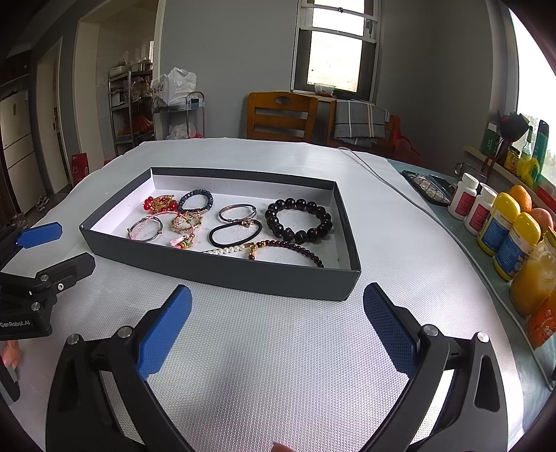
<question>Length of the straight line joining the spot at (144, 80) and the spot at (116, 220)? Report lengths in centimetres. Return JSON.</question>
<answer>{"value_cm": 263.9}</answer>
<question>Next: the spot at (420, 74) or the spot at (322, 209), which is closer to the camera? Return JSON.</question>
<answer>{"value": "spot at (322, 209)"}</answer>
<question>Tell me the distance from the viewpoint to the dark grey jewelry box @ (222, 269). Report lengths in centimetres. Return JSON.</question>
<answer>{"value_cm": 16.6}</answer>
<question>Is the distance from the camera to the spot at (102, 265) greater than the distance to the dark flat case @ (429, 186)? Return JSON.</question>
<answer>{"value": false}</answer>
